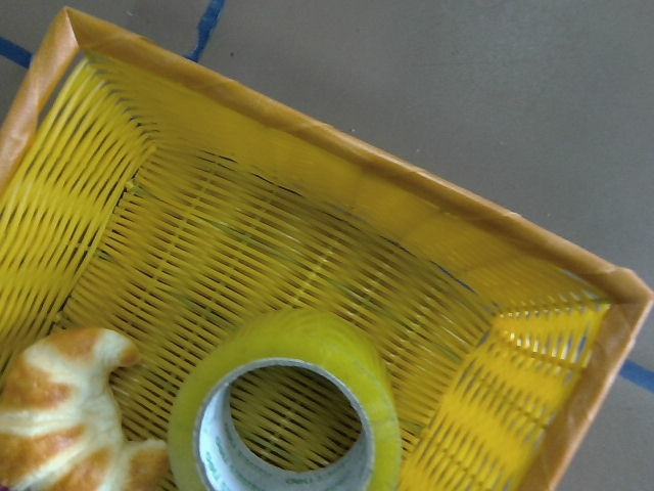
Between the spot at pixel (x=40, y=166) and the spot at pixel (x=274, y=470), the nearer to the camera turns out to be the spot at pixel (x=40, y=166).
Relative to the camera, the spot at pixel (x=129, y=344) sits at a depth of 0.253 metres.
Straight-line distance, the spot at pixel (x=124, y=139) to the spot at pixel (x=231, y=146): 0.059 metres.
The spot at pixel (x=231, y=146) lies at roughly 0.246 metres from the camera.
